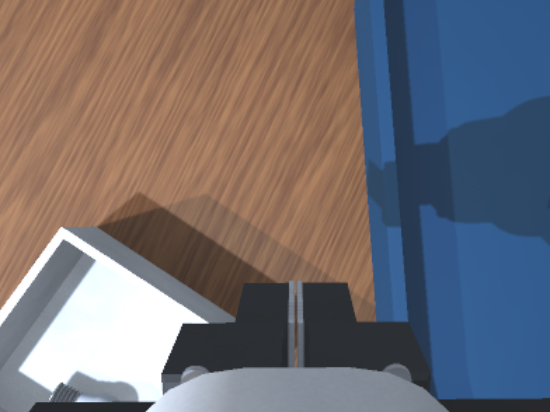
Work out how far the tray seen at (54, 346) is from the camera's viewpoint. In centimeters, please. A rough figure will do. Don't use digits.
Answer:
Twenty-six centimetres
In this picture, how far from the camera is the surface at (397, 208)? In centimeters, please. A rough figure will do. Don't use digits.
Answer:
Twenty-four centimetres
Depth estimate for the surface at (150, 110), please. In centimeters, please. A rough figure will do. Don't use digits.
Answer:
Twenty-seven centimetres
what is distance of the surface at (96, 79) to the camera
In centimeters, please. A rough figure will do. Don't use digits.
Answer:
Twenty-seven centimetres
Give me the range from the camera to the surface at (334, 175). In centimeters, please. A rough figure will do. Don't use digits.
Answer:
Twenty-eight centimetres
